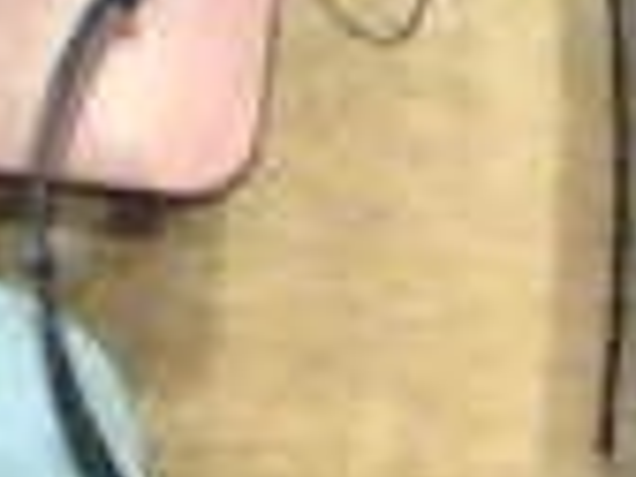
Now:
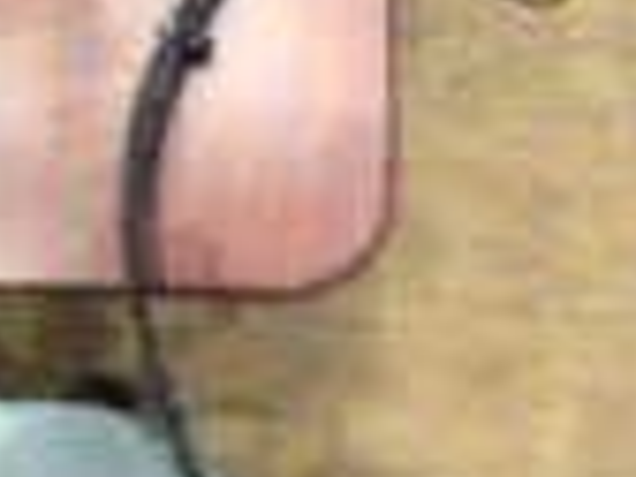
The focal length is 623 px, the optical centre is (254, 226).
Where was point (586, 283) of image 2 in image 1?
[400, 291]
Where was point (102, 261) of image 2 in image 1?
[35, 151]
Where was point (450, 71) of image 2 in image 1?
[302, 95]
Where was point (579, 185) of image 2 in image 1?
[399, 206]
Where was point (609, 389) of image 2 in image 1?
[417, 387]
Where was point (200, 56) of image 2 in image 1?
[130, 13]
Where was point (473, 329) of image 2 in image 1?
[294, 323]
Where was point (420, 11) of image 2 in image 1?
[275, 40]
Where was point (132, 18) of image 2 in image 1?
out of view
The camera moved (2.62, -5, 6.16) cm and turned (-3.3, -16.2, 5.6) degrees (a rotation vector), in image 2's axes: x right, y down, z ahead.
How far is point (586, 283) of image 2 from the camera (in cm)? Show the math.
In image 1: (400, 291)
Lens distortion: too large to triangulate
Depth ≈ 60.0 cm
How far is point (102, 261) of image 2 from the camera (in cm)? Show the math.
In image 1: (35, 151)
Lens distortion: too large to triangulate
Depth ≈ 19.2 cm
